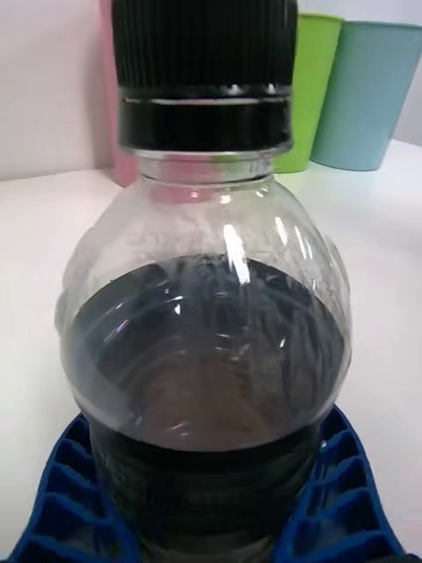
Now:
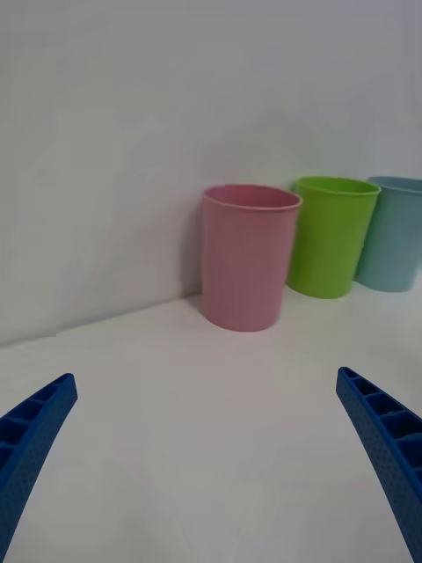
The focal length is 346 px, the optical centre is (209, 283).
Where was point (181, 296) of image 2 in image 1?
[93, 165]
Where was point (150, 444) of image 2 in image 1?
out of view
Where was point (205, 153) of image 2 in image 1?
out of view
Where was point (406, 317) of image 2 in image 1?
[369, 189]
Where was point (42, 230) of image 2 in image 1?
out of view
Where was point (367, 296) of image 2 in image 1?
[325, 172]
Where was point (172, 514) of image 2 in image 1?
out of view
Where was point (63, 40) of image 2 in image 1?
out of view
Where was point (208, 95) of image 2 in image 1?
out of view
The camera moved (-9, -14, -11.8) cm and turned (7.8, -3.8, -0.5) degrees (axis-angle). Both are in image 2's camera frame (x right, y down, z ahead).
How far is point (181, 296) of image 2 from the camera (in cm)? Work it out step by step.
Match in image 1: (93, 165)
Lens distortion: small
Corrected for the turn = (93, 165) rotated by (-7.8, 3.8, 0.5) degrees = (122, 216)
Parallax in y = 216 - 296 = -80 px
Pixels from centre = 216 - 283 = -67 px
Depth = (focal length · move down - pixels from centre · move ahead) / parallax = (346 · (-14) - (-67) · (-11.8)) / (-80) = (-4844 - 790.6) / (-80) = -5634.6 / (-80) = 70.4 cm
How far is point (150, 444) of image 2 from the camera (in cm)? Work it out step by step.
Match in image 1: out of view, so can't triangulate
Estimated depth ≈ 39.9 cm
